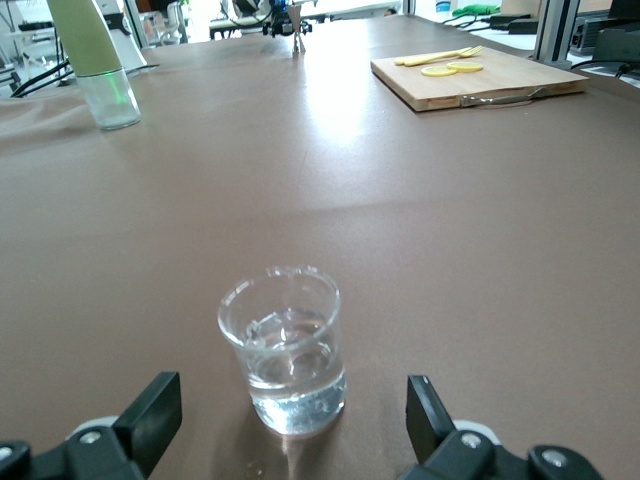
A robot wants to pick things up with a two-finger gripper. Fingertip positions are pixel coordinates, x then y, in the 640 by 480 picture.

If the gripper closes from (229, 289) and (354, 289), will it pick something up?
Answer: No

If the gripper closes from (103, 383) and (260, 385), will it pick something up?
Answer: No

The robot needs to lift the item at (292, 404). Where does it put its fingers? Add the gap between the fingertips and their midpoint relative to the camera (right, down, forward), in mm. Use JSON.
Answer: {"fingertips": [[204, 354], [363, 314]], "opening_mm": 89, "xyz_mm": [-20, 50, 211]}

